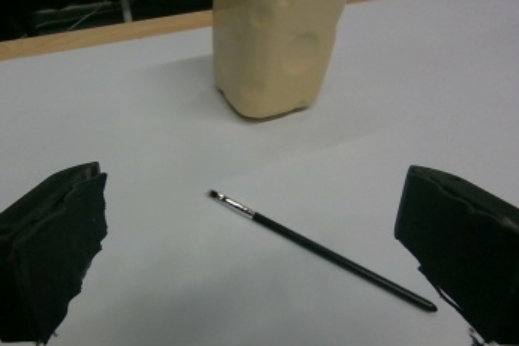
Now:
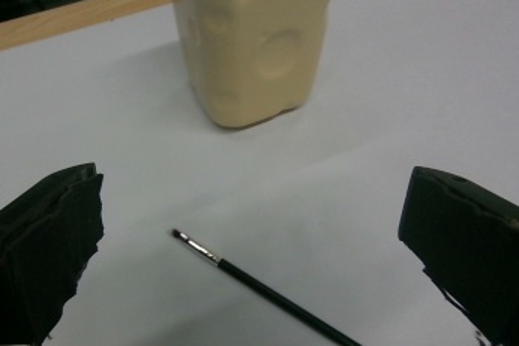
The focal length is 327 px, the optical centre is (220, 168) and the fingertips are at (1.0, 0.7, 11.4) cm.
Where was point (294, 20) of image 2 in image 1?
[316, 24]
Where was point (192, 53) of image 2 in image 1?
[228, 53]
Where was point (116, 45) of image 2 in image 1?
[146, 57]
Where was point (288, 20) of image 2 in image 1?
[312, 24]
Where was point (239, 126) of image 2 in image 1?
[260, 117]
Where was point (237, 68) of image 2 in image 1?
[269, 60]
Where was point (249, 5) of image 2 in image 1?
[286, 8]
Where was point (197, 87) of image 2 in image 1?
[223, 87]
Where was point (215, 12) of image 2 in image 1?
[260, 10]
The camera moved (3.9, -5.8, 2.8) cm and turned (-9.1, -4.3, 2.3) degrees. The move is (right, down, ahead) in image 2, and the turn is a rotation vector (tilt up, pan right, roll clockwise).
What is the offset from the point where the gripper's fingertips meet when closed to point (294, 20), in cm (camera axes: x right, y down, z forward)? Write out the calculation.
Match in image 1: (316, 24)
Lens distortion: small
Corrected for the turn = (316, 24) rotated by (9.1, 4.3, -2.3) degrees = (346, -53)
Disparity in y = -53 - 20 = -73 px
Pixels from centre = -53 - 168 = -221 px
Depth = (focal length * move down - pixels from centre * move ahead) / disparity = (327 * (-5.8) - (-221) * 2.8) / (-73) = (-1896.6 - (-618.8)) / (-73) = -1277.8 / (-73) = 17.5 cm
Right of the camera = (x - centre x) * depth / focal length = (294 - 220) * 17.5 / 327 = 4.0 cm
Down from the camera = (y - centre y) * depth / focal length = (20 - 168) * 17.5 / 327 = -7.9 cm
Offset = (right, down, depth) - fingertips = (4.0, -7.9, 17.5) - (1.0, 0.7, 11.4) = (3.0, -8.6, 6.1) cm
If I closed now, would that point be between the fingertips? no
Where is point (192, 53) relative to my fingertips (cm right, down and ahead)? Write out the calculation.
Match in image 1: (228, 53)
Lens distortion: small
Corrected for the turn = (228, 53) rotated by (9.1, 4.3, -2.3) degrees = (248, -11)
Disparity in y = -11 - 53 = -64 px
Pixels from centre = -11 - 168 = -179 px
Depth = (focal length * move down - pixels from centre * move ahead) / disparity = (327 * (-5.8) - (-179) * 2.8) / (-64) = (-1896.6 - (-501.2)) / (-64) = -1395.4 / (-64) = 21.8 cm
Right of the camera = (x - centre x) * depth / focal length = (192 - 220) * 21.8 / 327 = -1.9 cm
Down from the camera = (y - centre y) * depth / focal length = (53 - 168) * 21.8 / 327 = -7.7 cm
Offset = (right, down, depth) - fingertips = (-1.9, -7.7, 21.8) - (1.0, 0.7, 11.4) = (-2.9, -8.4, 10.4) cm
If I closed now, would that point be between the fingertips? no
